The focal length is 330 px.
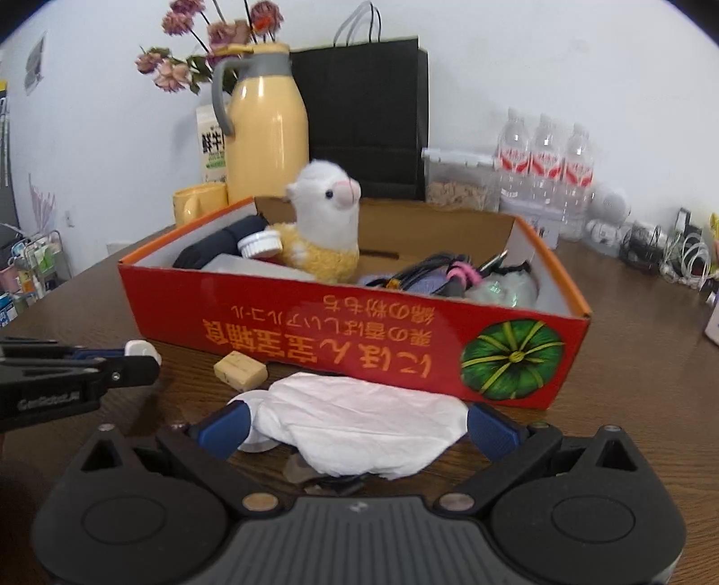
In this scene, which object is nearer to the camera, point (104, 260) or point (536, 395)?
point (536, 395)

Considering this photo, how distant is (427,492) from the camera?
138 mm

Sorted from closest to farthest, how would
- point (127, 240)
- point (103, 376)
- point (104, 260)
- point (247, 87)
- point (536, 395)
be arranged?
1. point (103, 376)
2. point (536, 395)
3. point (247, 87)
4. point (104, 260)
5. point (127, 240)

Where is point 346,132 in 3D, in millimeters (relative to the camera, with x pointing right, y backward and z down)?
(-26, -510, -333)

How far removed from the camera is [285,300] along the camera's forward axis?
7.25 inches

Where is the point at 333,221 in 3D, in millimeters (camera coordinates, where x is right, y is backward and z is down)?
(-22, -262, -84)

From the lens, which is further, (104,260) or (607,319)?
(104,260)

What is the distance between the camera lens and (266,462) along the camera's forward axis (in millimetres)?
159

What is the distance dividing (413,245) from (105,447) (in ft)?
1.19

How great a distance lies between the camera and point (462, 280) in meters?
0.22

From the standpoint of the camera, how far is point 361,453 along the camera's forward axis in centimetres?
12.8

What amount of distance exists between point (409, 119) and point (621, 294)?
41.0 centimetres

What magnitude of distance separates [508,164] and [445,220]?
0.27m

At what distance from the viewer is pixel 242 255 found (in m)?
0.28

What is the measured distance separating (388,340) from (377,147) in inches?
17.45

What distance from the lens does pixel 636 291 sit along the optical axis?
0.35 m

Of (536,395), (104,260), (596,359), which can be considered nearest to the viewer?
(536,395)

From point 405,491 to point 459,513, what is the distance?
0.312 feet

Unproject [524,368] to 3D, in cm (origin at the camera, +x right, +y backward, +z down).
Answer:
(9.2, -17.2, 2.4)

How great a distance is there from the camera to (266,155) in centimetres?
43.5

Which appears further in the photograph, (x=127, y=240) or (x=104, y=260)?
(x=127, y=240)

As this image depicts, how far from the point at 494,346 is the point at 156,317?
0.24 m

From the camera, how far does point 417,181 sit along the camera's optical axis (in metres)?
0.52
